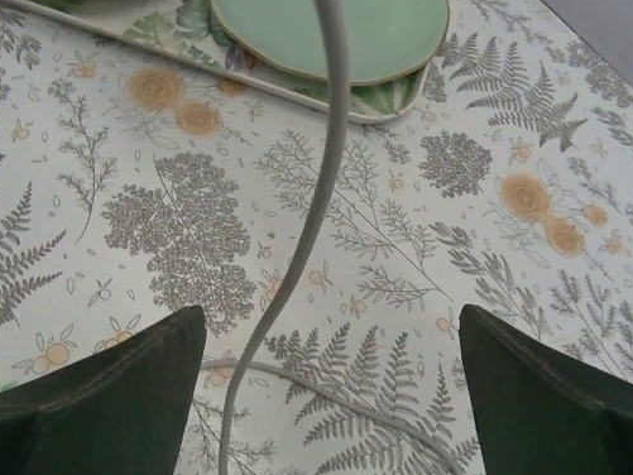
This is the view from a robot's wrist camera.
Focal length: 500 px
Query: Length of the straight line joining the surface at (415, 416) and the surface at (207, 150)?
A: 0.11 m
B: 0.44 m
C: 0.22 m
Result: C
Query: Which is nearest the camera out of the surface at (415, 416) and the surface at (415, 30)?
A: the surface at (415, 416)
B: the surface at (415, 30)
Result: A
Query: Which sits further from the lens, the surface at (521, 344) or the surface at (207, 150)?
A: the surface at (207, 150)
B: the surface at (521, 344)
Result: A
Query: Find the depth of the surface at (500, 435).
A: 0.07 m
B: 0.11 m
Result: B
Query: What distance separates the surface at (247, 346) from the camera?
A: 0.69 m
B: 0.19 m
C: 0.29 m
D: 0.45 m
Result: C
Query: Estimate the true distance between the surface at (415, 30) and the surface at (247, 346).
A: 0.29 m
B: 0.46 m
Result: A
